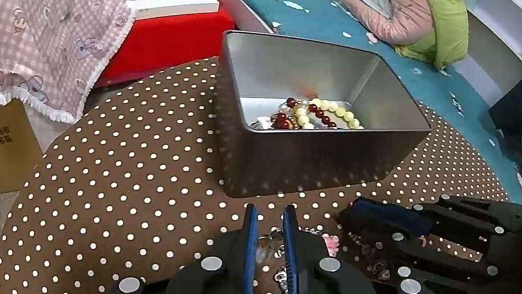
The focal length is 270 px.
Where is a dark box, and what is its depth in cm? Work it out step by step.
Location: (263, 69)
Endpoints: (313, 40), (330, 187)
Span in the image = √((330 - 313)² + (187 - 40)²) = 148 px
Physical span ≈ 11.4 cm
Distance = focal length × physical span / span in the image = 270 × 11.4 / 148 = 20.8 cm
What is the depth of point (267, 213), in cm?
17.3
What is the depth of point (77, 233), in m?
0.13
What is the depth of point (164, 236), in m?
0.14
